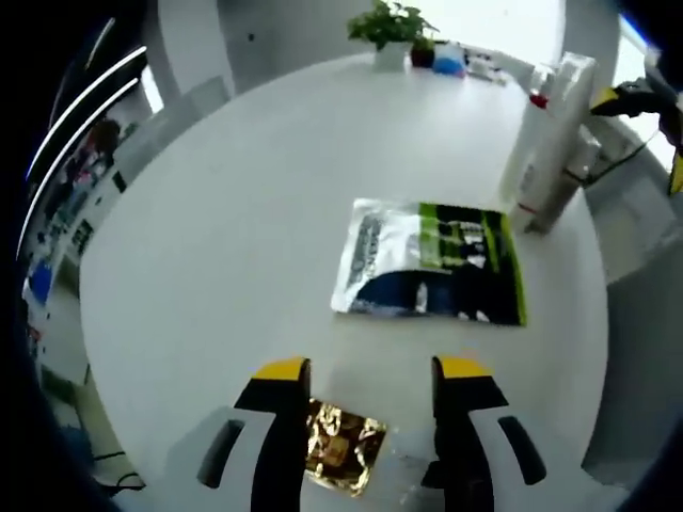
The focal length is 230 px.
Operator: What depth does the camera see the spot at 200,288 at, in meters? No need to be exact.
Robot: 0.19m
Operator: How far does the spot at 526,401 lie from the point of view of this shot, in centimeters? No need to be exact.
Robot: 11cm
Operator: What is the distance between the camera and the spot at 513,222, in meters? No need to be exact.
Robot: 0.19m
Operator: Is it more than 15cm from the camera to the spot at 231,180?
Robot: Yep
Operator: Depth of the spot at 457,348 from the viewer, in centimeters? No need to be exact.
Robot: 14cm
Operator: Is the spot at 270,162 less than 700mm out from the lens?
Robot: Yep
